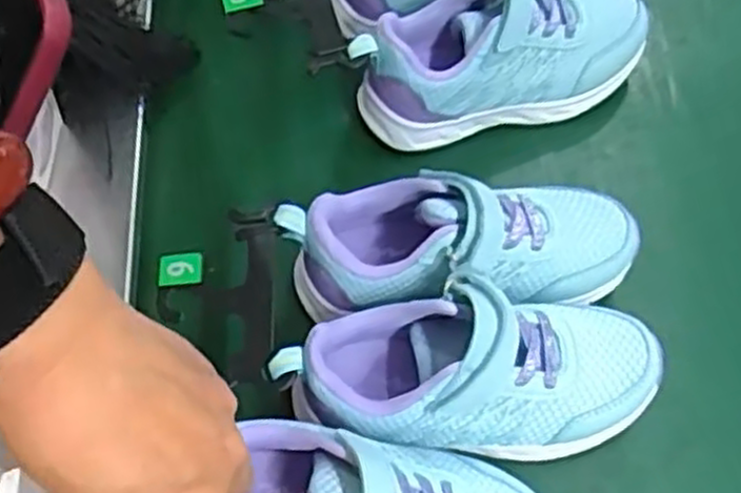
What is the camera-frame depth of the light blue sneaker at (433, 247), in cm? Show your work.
Opposite edges: (295, 259), (640, 233)
Physical span across the view ~ 17.9 cm
Span in pixels = sqrt((640 - 295)**2 + (259 - 233)**2) = 346 px
Focal length ~ 820 px
Depth = focal length * physical span / span in pixels = 820 * 17.9 / 346 = 42.4 cm
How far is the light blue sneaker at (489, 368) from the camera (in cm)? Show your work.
Opposite edges: (278, 351), (645, 411)
Physical span across the view ~ 18.2 cm
Span in pixels = sqrt((645 - 278)**2 + (411 - 351)**2) = 372 px
Depth = focal length * physical span / span in pixels = 820 * 18.2 / 372 = 40.1 cm
